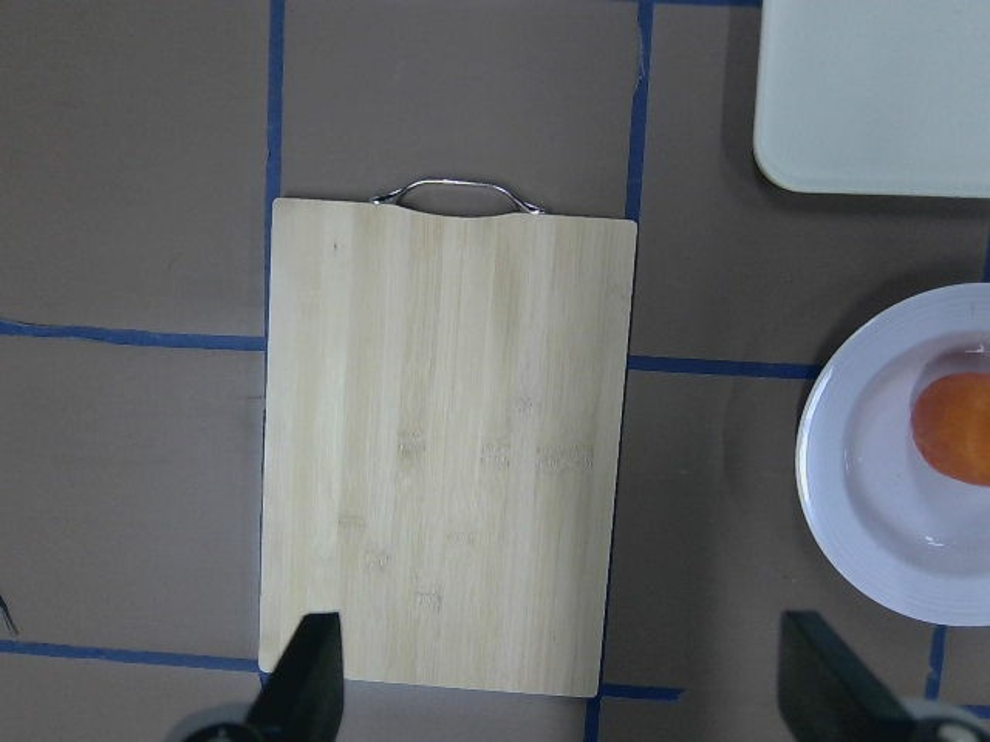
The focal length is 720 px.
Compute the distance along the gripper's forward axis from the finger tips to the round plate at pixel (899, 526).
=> 320 mm.
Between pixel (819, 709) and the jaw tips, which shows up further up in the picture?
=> The jaw tips.
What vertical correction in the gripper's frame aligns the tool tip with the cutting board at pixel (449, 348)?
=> Up: 37 mm.
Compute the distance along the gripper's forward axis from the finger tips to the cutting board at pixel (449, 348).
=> 332 mm.
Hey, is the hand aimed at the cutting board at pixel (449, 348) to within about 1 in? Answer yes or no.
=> no
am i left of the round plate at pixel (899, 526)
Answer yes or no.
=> yes
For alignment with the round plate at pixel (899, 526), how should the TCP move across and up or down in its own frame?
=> Right: 256 mm, then down: 82 mm.
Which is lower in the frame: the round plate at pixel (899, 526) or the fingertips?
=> The fingertips.
